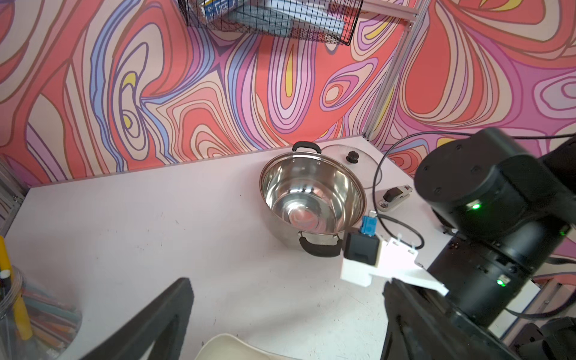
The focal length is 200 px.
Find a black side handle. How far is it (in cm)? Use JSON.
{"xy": [301, 144], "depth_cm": 59.8}
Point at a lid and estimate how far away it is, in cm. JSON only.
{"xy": [351, 156], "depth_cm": 77.3}
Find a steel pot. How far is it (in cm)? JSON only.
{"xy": [313, 193], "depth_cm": 61.0}
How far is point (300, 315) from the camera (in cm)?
39.0
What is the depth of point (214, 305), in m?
0.38
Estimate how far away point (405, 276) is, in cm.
17.6
